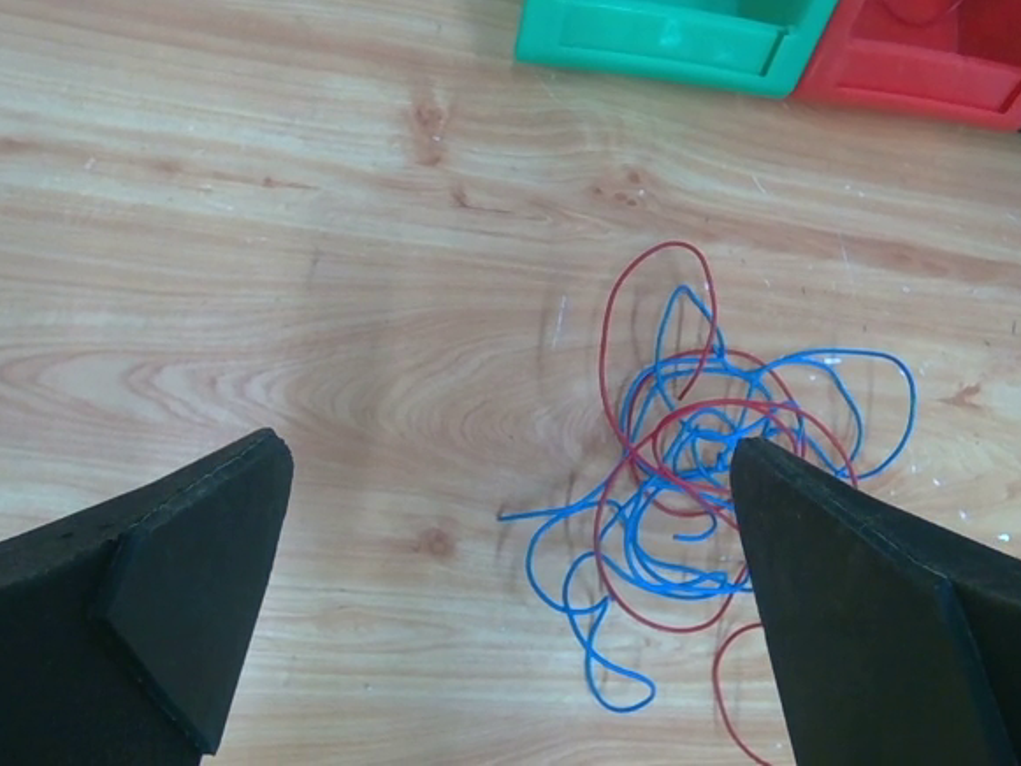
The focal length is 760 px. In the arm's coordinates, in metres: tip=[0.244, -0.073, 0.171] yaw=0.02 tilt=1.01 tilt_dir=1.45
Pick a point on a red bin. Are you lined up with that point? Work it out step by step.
Red bin: at (981, 0)
Spot straight below the gripper: (426, 445)
Offset right in the picture ≈ 0.255 m
Offset up in the picture ≈ 0.217 m
Picture right, in the arm's axes = (cos(yaw), sin(yaw)) = (cos(0.02), sin(0.02)) = (1.000, 0.020)
Picture up, in the arm's axes = (-sin(yaw), cos(yaw)) = (-0.020, 1.000)
Move = offset right · picture right + offset up · picture up = 0.255 · (1.000, 0.020) + 0.217 · (-0.020, 1.000) = (0.251, 0.222) m
Target = tip + move = (0.244, -0.073) + (0.251, 0.222) = (0.495, 0.149) m
Length of the move = √(0.251² + 0.222²) = 0.335 m
Lined up (within 0.02 m)? 0.335 ≥ 0.02, so no
